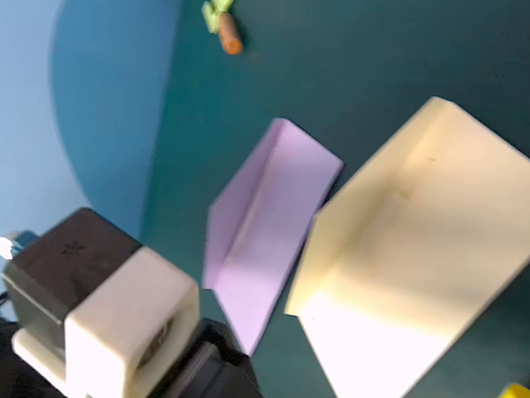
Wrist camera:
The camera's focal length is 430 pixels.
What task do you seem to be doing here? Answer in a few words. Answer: Unclear, perhaps tabletop object handling
Estimate the physical length of the item at [424, 250] from the picture. A rough figure will do. Reply in plain English. Answer: The longest measurement of the item at [424, 250] is around 221 mm.
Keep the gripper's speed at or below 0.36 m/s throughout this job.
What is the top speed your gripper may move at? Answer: My gripper may move at up to 0.36 m/s.
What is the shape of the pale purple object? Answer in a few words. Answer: Long, with an angled fold
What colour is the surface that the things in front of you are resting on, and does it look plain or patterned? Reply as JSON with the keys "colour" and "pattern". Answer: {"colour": "dark teal", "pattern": "plain"}
